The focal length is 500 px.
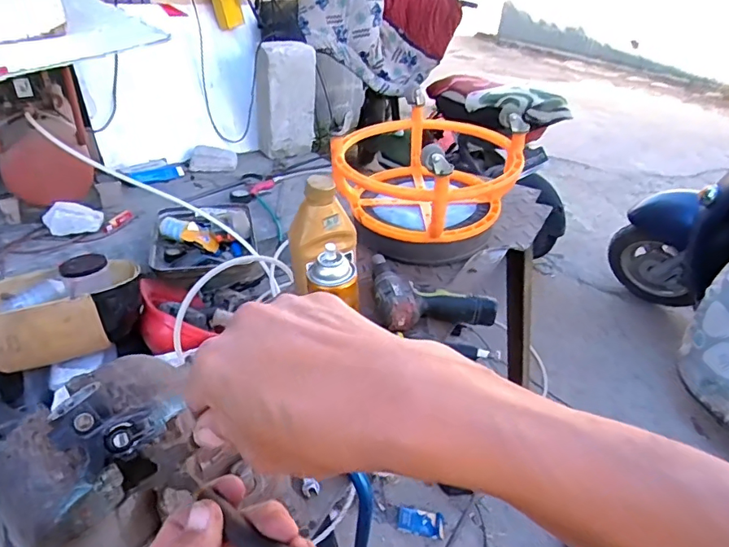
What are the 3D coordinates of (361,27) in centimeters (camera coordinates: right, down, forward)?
(-1.1, -91.5, 185.7)

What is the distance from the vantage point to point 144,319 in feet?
3.67

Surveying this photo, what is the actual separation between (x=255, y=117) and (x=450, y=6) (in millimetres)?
829

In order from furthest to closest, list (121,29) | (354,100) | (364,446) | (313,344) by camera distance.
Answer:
(354,100) → (121,29) → (313,344) → (364,446)

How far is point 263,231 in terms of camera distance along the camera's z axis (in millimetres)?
1522

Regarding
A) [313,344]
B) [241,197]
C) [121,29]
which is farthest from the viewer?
[241,197]

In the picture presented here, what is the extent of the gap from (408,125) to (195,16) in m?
1.16

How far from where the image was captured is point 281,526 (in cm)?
25.1

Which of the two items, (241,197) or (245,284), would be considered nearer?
(245,284)

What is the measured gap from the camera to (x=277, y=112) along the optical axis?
176.7 cm

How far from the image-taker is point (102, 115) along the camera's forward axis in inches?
65.42

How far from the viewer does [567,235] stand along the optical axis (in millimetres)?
2159

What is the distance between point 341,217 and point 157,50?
1.46m

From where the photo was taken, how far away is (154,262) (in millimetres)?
1289

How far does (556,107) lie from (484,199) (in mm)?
899

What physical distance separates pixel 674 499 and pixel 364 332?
0.14 metres

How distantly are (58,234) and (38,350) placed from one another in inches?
20.22

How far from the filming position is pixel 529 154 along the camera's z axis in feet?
5.96

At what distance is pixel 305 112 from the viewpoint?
1.79 metres

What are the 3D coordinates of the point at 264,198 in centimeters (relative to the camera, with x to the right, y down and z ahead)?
(-33.0, -24.7, 163.9)

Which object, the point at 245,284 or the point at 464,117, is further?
the point at 464,117

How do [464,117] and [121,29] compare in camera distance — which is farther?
[464,117]

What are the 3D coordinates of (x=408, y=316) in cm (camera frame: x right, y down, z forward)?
(6.4, 6.1, 71.8)
